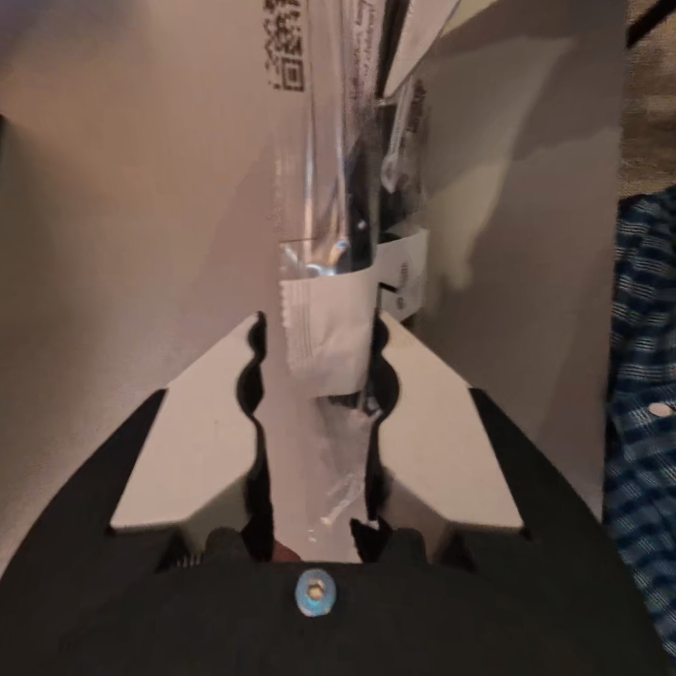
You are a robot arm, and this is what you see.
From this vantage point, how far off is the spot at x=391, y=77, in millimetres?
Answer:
108 millimetres
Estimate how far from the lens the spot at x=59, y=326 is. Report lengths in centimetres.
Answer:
24.7 centimetres
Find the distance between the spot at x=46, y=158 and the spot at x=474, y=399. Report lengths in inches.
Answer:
12.6 inches
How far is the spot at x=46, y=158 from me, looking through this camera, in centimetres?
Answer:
24.1 centimetres
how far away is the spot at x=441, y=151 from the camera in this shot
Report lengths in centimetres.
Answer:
26.3 centimetres
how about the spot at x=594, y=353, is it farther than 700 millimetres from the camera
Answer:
Nope
